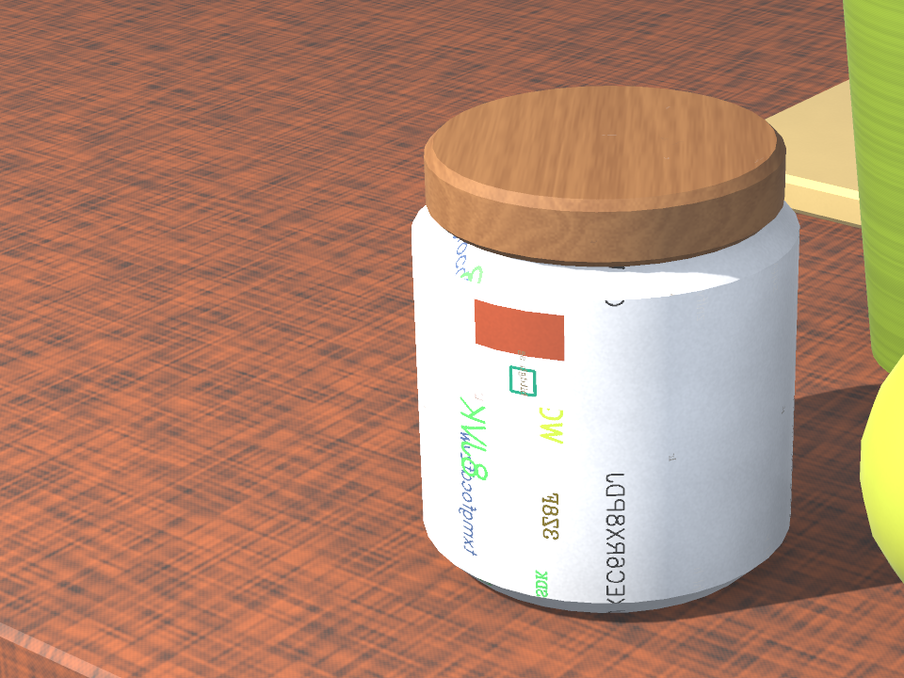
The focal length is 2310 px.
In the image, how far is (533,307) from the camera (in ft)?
1.564

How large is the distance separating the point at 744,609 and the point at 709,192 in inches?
3.82

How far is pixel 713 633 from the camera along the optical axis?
0.500 metres

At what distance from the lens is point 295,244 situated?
2.354 ft

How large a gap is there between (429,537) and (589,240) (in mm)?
94

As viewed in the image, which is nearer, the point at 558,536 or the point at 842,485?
the point at 558,536

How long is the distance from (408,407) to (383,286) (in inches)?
3.28

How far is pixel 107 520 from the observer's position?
0.556 m

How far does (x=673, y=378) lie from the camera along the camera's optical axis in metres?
0.481

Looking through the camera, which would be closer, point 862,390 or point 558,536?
point 558,536

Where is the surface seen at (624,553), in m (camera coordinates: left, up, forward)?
(-0.037, -0.046, 0.496)

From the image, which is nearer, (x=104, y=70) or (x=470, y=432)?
(x=470, y=432)

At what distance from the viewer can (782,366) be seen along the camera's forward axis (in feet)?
1.649

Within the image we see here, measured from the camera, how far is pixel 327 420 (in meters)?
0.603

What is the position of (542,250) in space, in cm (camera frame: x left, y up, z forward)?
(-1.9, 1.8, 47.5)

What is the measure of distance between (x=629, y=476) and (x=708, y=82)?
38.9 centimetres

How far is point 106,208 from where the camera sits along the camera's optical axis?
75.2cm
